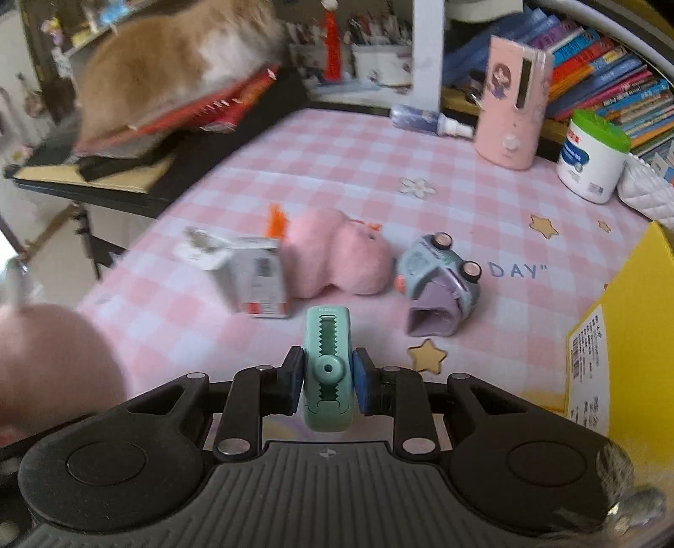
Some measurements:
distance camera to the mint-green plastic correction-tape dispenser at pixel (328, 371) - 13.3 cm
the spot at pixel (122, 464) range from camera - 4.3 cm
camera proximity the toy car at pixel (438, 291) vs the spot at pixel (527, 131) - the toy car at pixel (438, 291)
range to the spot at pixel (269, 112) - 42.8 cm
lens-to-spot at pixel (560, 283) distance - 21.8 cm
